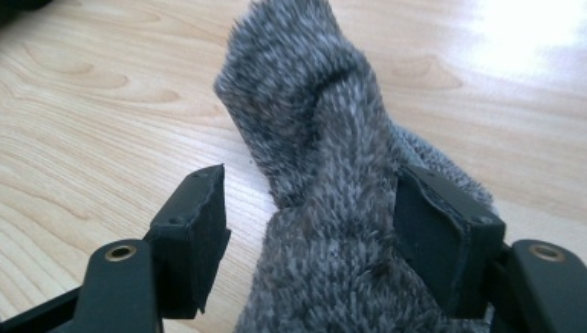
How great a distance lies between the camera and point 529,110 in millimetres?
170

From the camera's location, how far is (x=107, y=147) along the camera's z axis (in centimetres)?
21.3

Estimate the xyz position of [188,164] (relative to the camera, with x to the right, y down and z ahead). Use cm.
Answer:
(-6.2, -0.1, 19.4)

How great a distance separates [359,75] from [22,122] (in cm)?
26.2

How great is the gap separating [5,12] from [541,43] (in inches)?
17.87

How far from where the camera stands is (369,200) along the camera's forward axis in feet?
0.294

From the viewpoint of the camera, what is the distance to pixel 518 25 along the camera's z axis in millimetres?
195

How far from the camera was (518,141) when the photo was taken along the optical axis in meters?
0.164

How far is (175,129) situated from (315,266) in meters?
0.157

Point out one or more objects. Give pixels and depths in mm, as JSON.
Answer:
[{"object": "cloth", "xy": [327, 216], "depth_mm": 88}]

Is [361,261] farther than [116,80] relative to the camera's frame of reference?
No

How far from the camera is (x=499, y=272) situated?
0.221ft

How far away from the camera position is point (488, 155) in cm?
16.3

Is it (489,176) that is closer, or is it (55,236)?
(489,176)

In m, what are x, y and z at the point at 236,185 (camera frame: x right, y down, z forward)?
(-0.031, 0.011, 0.181)

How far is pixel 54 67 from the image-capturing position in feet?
0.866

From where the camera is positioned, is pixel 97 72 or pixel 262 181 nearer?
pixel 262 181

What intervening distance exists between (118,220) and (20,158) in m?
0.105
